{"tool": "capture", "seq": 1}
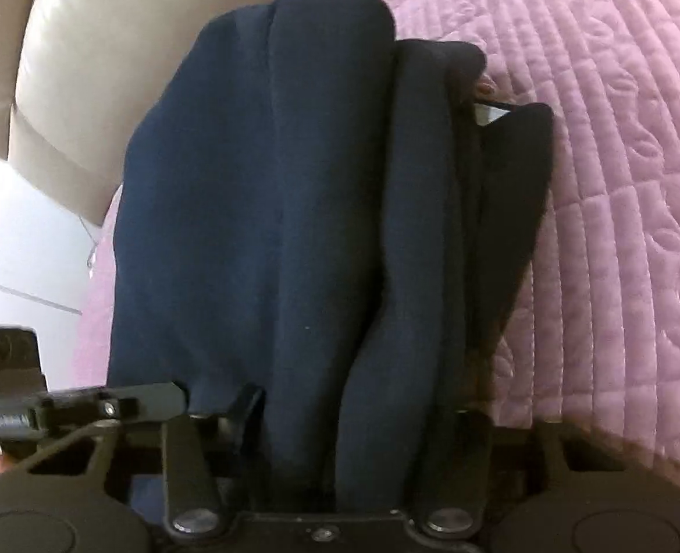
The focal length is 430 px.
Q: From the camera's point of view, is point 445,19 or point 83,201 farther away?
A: point 83,201
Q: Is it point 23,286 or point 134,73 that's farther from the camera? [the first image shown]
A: point 23,286
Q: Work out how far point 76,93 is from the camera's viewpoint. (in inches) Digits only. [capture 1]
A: 24.1
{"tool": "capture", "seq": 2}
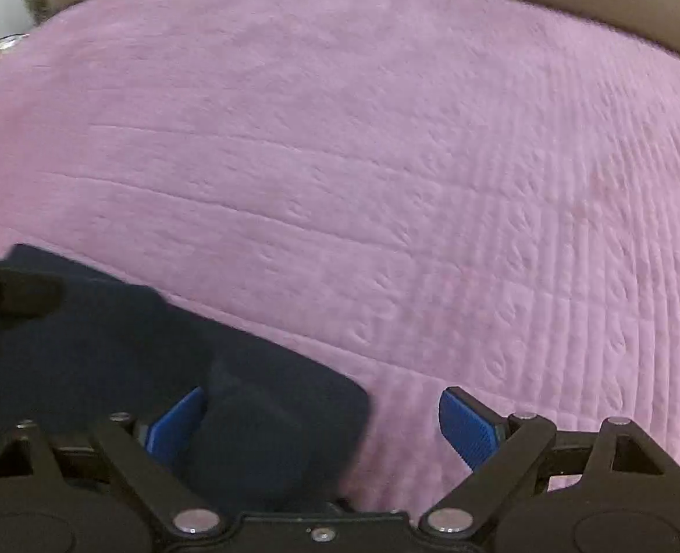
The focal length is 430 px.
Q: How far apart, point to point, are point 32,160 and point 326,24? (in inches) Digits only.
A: 12.0
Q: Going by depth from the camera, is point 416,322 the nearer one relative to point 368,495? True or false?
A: false
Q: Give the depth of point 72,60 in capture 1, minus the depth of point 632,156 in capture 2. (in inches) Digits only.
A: 11.6
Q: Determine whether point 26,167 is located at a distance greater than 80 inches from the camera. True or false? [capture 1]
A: false
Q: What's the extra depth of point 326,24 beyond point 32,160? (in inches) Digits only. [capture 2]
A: 3.7
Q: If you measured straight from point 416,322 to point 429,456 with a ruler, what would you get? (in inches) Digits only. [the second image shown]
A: 2.3
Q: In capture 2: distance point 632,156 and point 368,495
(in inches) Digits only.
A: 11.0
